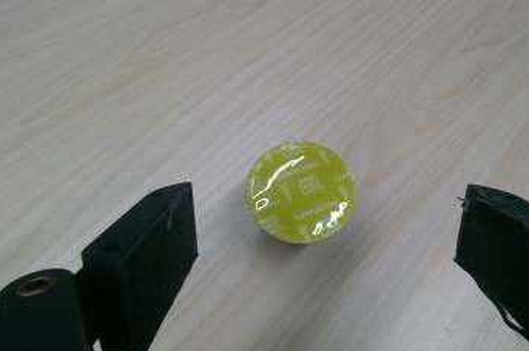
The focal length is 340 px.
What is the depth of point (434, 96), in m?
0.249
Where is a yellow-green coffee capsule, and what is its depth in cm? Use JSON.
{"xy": [301, 188], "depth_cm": 16.0}
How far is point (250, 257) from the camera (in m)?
0.180
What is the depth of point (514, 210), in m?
0.080
